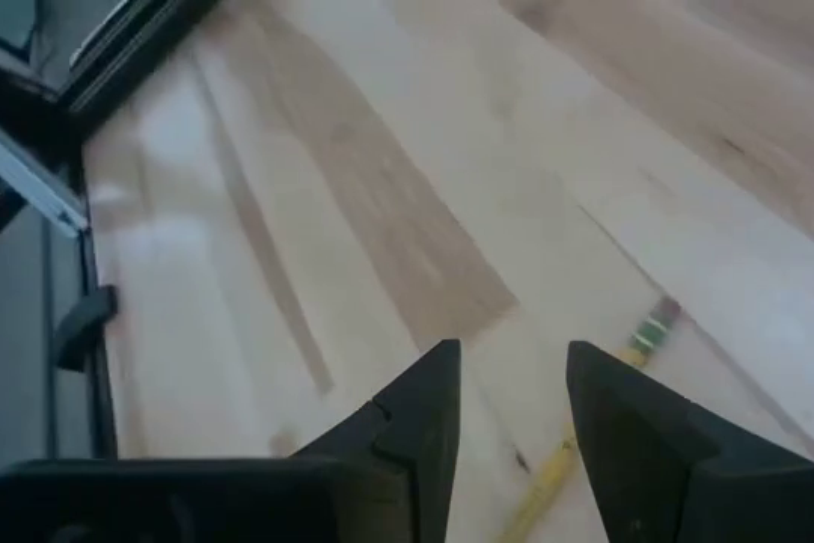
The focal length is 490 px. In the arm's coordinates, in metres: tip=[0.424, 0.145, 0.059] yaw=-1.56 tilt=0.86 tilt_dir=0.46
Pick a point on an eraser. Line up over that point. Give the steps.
Eraser: at (653, 320)
Spot straight below the gripper: (594, 400)
Gap right in the picture ≈ 0.023 m
Gap up in the picture ≈ 0.026 m
Picture right, in the arm's axes = (cos(yaw), sin(yaw)) = (cos(-1.56), sin(-1.56)) = (0.011, -1.000)
Picture up, in the arm's axes = (-sin(yaw), cos(yaw)) = (1.000, 0.011)
Move = gap right · picture right + gap up · picture up = 0.023 · (0.011, -1.000) + 0.026 · (1.000, 0.011) = (0.026, -0.023) m
Target = tip + move = (0.424, 0.145) + (0.026, -0.023) = (0.450, 0.122) m
Distance to move = √(0.026² + (-0.023)²) = 0.035 m
Lined up before the move (within 0.02 m)? 0.035 ≥ 0.02, so no
